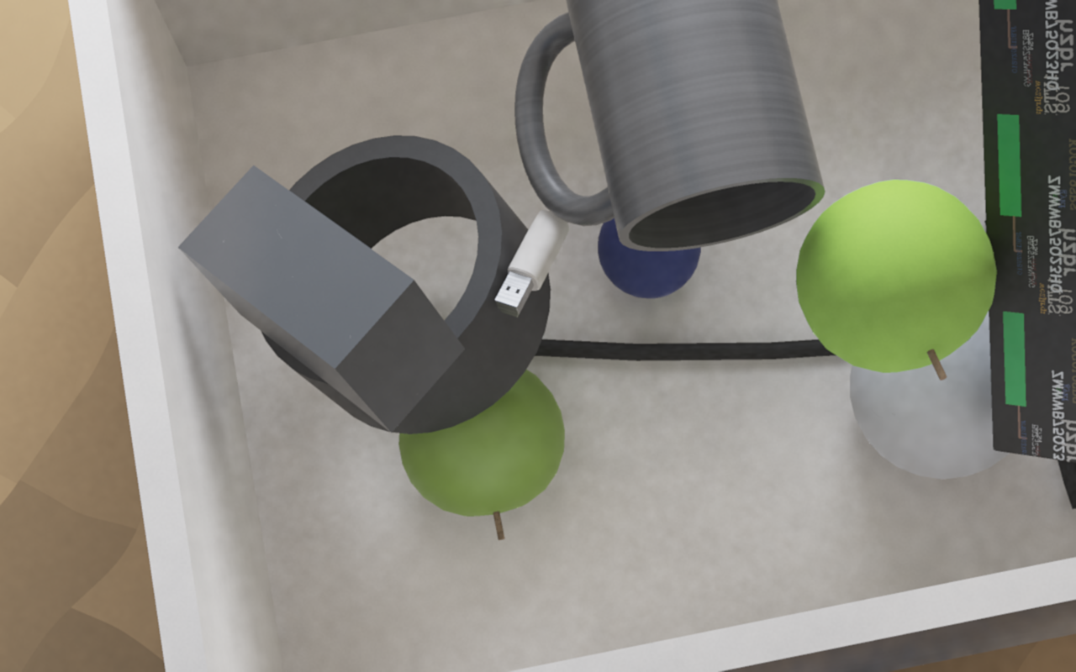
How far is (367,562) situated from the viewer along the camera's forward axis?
27.92 inches

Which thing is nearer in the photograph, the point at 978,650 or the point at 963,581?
the point at 963,581

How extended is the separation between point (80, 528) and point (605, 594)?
20.0 cm

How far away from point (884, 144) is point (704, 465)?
149mm

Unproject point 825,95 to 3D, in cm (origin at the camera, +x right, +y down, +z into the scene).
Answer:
(11.4, -9.6, 75.5)

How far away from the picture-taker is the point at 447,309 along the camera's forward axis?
73.4 centimetres

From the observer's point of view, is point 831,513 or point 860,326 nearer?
point 860,326

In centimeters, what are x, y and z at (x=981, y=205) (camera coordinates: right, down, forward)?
(17.3, -5.1, 74.2)

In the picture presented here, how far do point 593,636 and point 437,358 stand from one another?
150mm

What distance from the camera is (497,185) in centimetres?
74.7

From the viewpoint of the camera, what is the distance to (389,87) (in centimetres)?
75.9

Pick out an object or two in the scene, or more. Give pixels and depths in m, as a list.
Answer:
- mug (677, 120): 0.566 m

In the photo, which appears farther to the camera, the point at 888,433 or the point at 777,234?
the point at 777,234

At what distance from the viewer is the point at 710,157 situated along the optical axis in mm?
562

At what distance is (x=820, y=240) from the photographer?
596 mm

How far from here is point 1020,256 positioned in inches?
23.88

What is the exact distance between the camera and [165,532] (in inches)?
21.44

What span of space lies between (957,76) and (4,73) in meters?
0.383
